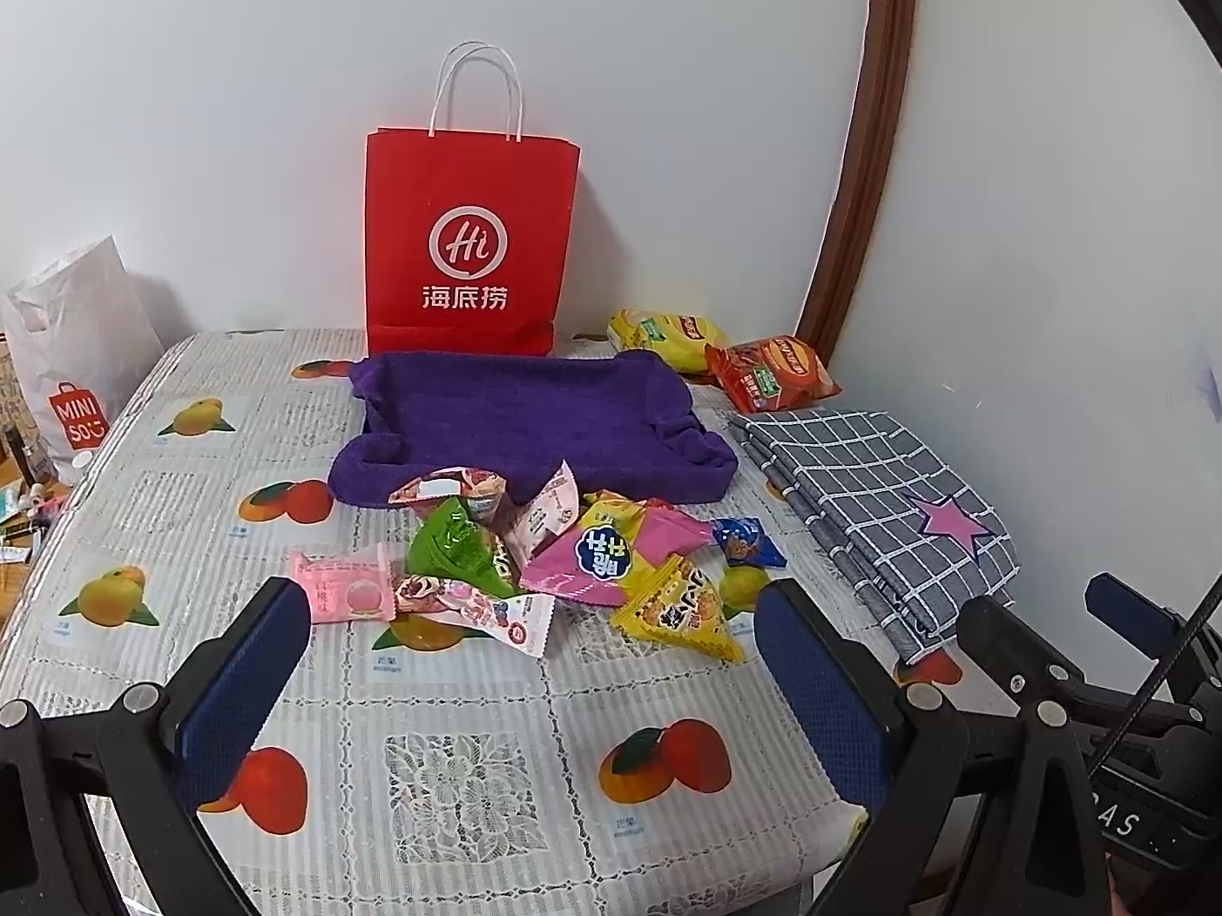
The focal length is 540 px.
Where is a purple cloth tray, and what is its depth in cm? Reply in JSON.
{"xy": [534, 426], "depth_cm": 54.4}
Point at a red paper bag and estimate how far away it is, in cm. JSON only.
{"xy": [472, 243], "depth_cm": 55.6}
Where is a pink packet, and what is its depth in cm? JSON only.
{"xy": [340, 586], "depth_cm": 32.2}
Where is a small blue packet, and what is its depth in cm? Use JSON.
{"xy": [747, 541], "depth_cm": 41.4}
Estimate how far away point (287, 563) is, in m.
0.356
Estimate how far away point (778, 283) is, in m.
0.790
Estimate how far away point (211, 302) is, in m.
0.639
